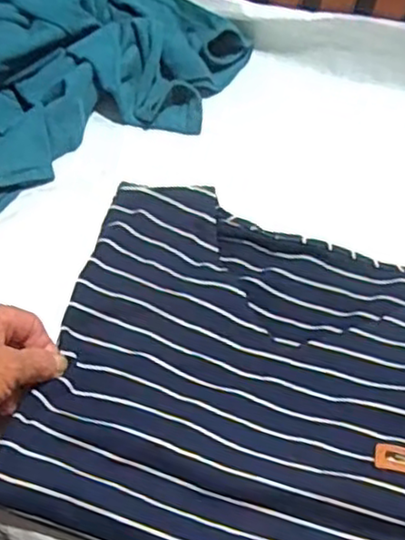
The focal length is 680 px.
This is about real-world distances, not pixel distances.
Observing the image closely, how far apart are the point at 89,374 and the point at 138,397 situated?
1.45 inches

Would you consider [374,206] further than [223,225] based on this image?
Yes

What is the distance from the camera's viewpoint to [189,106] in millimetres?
609

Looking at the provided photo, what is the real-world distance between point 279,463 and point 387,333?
132 millimetres

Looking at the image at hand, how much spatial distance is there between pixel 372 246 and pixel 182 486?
316mm

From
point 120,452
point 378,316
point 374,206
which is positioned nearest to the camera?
point 120,452

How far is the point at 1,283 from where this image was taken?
0.513 meters

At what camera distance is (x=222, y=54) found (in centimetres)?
63.7

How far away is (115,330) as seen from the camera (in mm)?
477

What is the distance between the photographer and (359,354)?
48.3cm

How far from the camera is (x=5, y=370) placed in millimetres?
387

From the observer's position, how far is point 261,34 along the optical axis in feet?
2.142

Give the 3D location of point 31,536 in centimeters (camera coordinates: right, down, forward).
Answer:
(-10.8, 16.8, 40.8)

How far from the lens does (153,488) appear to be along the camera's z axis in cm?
40.9

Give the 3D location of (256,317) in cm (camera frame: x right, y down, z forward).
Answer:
(3.9, 3.5, 49.8)

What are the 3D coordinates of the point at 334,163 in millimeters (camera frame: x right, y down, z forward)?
(121, -96, 656)

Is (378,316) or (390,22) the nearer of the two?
(378,316)

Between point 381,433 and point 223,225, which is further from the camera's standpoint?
point 223,225

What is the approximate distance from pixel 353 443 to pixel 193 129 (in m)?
0.309

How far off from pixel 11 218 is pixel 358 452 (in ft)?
1.037

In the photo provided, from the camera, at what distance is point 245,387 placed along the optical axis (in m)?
0.466

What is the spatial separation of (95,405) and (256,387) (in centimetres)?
11.1

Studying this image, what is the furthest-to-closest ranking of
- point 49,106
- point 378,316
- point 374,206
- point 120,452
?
1. point 374,206
2. point 49,106
3. point 378,316
4. point 120,452
